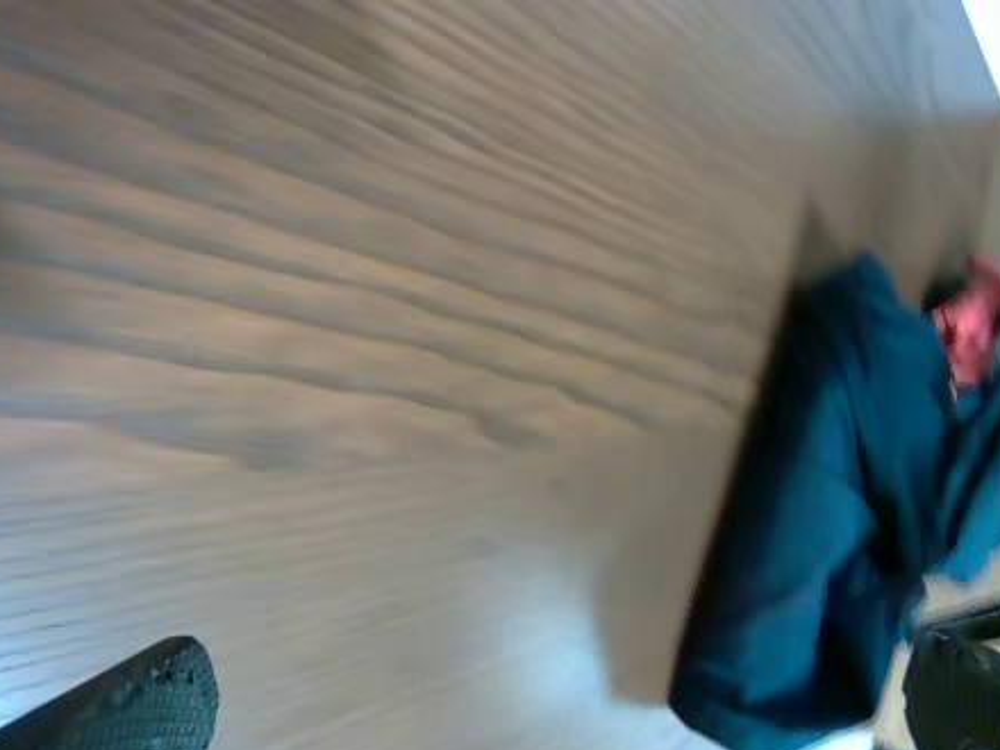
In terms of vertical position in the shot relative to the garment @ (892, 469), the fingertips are further down.
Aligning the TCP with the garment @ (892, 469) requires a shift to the right.
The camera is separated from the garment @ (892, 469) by 41.5 cm.
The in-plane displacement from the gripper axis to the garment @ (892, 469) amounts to 18.5 cm to the right and 14.1 cm down.
